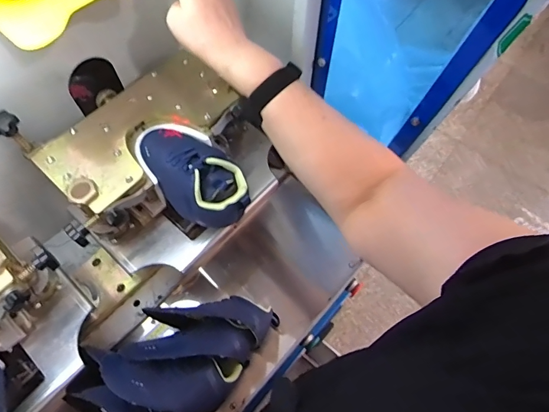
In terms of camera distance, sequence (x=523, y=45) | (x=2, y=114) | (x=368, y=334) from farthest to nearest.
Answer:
(x=523, y=45), (x=368, y=334), (x=2, y=114)

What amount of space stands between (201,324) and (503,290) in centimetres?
44.2

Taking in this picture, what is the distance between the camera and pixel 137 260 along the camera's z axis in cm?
57.1

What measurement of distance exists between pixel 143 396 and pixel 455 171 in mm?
1636

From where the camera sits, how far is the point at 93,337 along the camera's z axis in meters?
0.654

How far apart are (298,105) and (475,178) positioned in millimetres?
1590

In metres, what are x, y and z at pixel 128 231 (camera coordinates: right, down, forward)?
(-0.225, 0.039, 0.592)

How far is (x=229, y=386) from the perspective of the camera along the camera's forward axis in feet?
1.855

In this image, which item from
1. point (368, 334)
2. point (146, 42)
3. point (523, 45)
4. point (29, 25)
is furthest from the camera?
point (523, 45)

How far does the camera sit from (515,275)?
25.4 cm

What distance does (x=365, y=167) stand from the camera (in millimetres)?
402

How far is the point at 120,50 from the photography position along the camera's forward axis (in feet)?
1.952

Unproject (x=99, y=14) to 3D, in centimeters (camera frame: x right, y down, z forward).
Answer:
(-24.6, -26.9, 53.9)

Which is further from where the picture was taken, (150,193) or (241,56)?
(150,193)

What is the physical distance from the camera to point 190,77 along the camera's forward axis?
601 mm

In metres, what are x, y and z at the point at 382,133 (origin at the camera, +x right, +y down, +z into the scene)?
(0.172, -0.117, 0.615)

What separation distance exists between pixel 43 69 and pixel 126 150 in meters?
0.145

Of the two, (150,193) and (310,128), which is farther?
(150,193)

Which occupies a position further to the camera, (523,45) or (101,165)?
(523,45)

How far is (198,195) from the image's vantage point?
19.18 inches

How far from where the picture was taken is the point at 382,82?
2.325ft

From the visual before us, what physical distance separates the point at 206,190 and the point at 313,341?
35.7 cm

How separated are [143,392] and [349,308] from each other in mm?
1079
